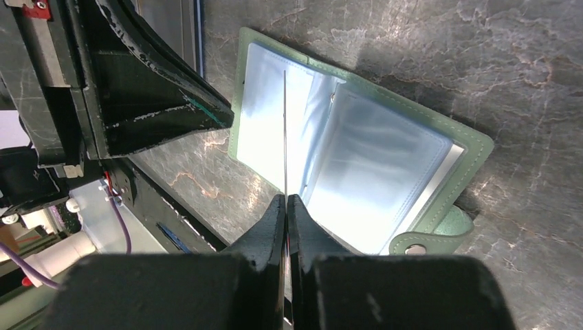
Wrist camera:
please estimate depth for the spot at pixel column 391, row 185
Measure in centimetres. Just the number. 16.1
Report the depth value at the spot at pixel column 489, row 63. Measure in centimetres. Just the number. 12.1
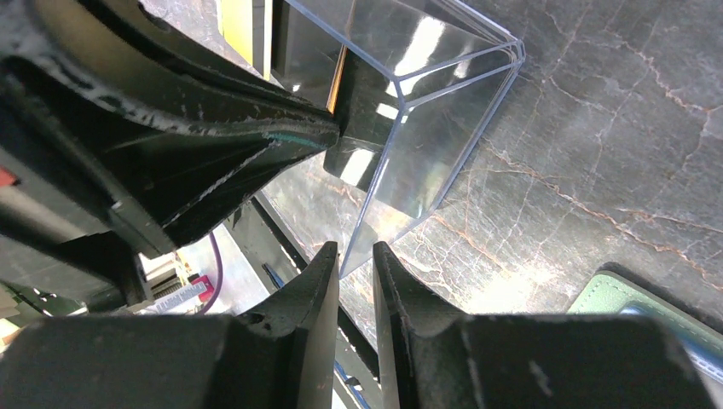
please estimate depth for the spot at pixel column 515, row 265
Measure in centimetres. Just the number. 15.9
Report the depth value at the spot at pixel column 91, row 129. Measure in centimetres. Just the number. 7.7
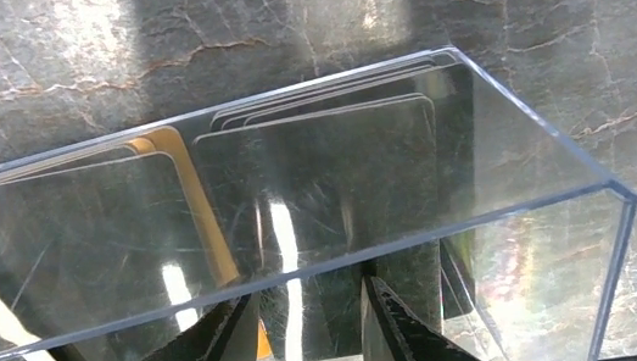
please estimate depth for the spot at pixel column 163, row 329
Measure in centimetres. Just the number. 15.7
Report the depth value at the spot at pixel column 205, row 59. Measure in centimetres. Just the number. 12.0
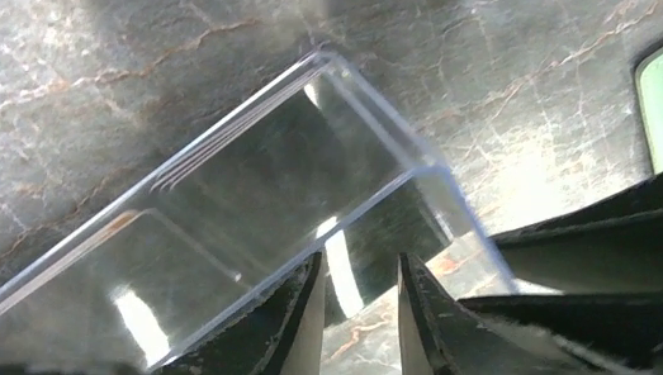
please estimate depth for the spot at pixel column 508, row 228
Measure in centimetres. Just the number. 21.7
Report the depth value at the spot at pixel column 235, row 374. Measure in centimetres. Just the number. 7.2
